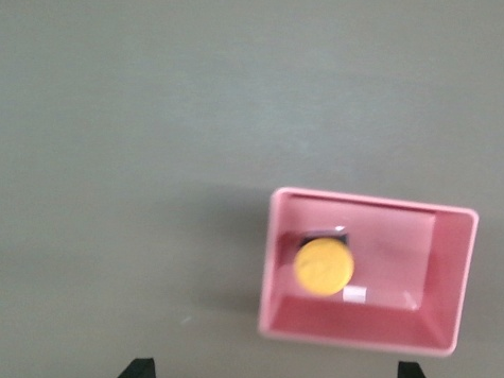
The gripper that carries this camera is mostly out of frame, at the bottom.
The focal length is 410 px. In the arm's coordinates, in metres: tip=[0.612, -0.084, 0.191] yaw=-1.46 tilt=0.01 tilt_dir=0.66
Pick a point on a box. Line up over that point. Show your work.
Box: at (448, 286)
Spot straight below the gripper: (294, 266)
Error right in the image: about 0.120 m
Error up in the image: about -0.007 m
Image right, in the arm's axes = (cos(yaw), sin(yaw)) = (cos(-1.46), sin(-1.46)) = (0.111, -0.994)
Image up, in the arm's axes = (-sin(yaw), cos(yaw)) = (0.994, 0.111)
Move = error right * image right + error up * image up = 0.120 * (0.111, -0.994) + (-0.007) * (0.994, 0.111) = (0.006, -0.120) m
Goal = tip + move = (0.612, -0.084) + (0.006, -0.120) = (0.618, -0.204) m
Distance to move = sqrt(0.006^2 + (-0.120)^2) = 0.120 m
Already lined up (within 0.02 m)? 0.120 >= 0.02, so no
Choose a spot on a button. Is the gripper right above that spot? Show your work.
Button: at (323, 267)
Spot straight below the gripper: (294, 266)
Error right in the image: about 0.022 m
Error up in the image: about 0.018 m
Image right, in the arm's axes = (cos(yaw), sin(yaw)) = (cos(-1.46), sin(-1.46)) = (0.111, -0.994)
Image up, in the arm's axes = (-sin(yaw), cos(yaw)) = (0.994, 0.111)
Move = error right * image right + error up * image up = 0.022 * (0.111, -0.994) + 0.018 * (0.994, 0.111) = (0.020, -0.020) m
Goal = tip + move = (0.612, -0.084) + (0.020, -0.020) = (0.632, -0.104) m
Distance to move = sqrt(0.020^2 + (-0.020)^2) = 0.028 m
Lined up (within 0.02 m)? 0.028 >= 0.02, so no
